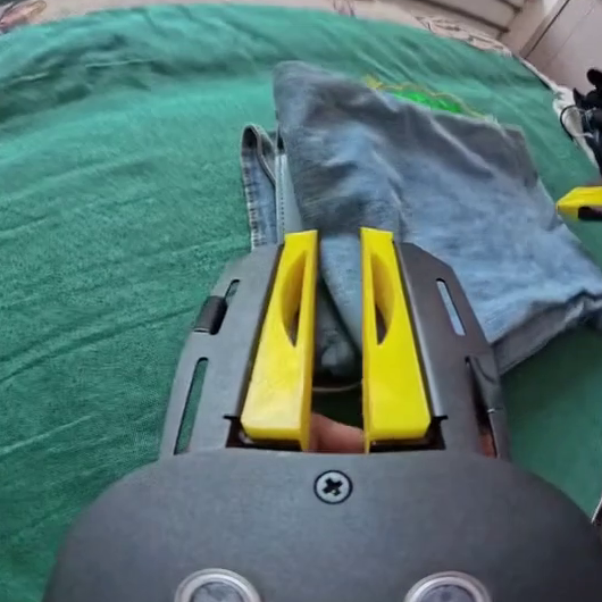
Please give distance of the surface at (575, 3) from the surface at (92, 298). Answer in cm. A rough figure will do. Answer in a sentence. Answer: The surface at (575, 3) and the surface at (92, 298) are 291 cm apart.
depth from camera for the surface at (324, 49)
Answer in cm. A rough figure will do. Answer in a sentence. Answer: The camera sees the surface at (324, 49) at a depth of 36 cm.
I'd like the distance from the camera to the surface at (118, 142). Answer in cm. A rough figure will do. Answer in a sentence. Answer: The estimated depth of the surface at (118, 142) from the camera is 23 cm.
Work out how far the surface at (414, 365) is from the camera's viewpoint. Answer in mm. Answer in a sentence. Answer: From the viewpoint of this photo, the surface at (414, 365) is 77 mm away.
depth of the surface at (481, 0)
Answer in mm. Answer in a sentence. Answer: From the lens, the surface at (481, 0) is about 1187 mm away.
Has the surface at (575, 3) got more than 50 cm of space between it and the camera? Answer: yes
